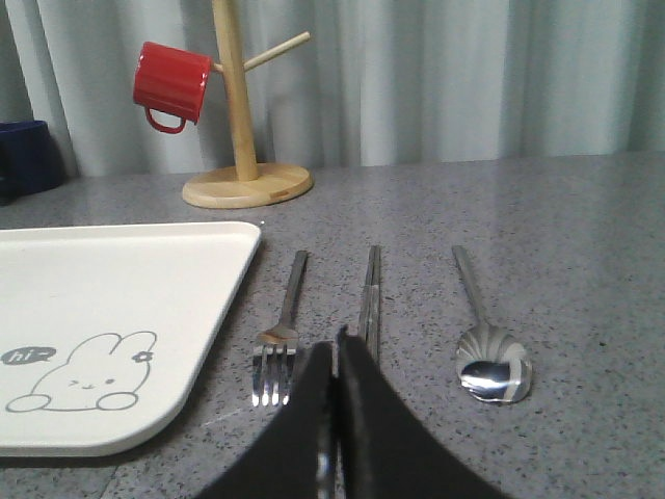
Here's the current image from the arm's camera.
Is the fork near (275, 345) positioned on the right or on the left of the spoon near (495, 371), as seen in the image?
Left.
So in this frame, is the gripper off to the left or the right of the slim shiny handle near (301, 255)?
Right.
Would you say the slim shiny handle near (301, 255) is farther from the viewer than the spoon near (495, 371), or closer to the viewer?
Farther.
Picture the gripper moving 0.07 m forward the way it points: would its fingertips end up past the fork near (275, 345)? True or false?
False.
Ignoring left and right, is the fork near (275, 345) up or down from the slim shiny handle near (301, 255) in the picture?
Down.
